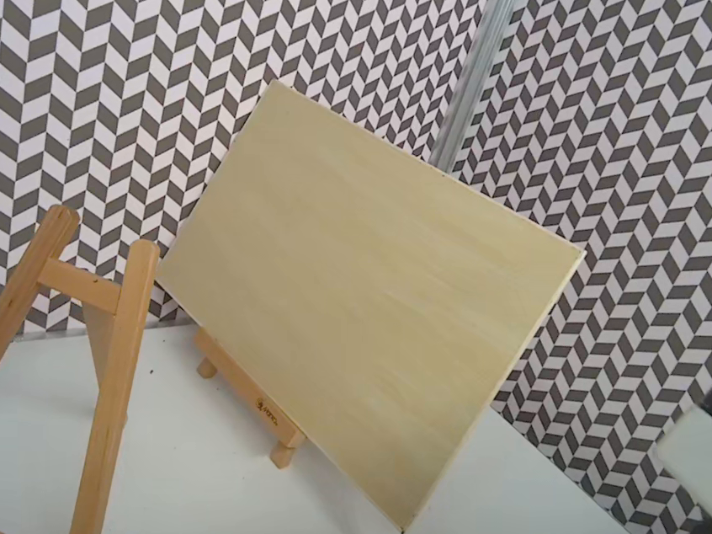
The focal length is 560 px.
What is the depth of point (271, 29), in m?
0.686
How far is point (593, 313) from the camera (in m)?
0.809
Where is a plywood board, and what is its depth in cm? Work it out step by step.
Pixel: (363, 280)
Opposite edges: (199, 202), (496, 392)
Span in pixels = sqrt((496 - 199)**2 + (392 - 202)**2) = 353 px
True span ~ 35.0 cm
Distance from the camera = focal length * true span / span in pixels = 560 * 35.0 / 353 = 55.5 cm
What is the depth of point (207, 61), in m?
0.655
